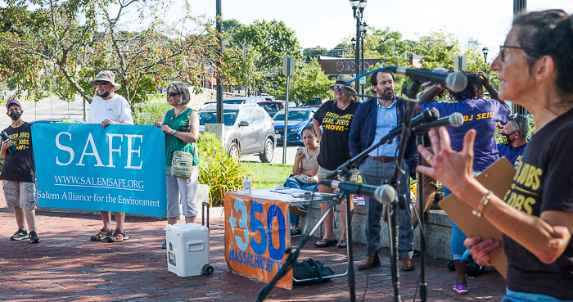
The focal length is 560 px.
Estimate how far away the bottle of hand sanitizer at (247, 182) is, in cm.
580.9
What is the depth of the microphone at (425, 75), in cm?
216.6
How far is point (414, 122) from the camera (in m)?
2.47
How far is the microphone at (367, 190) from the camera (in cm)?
222.5
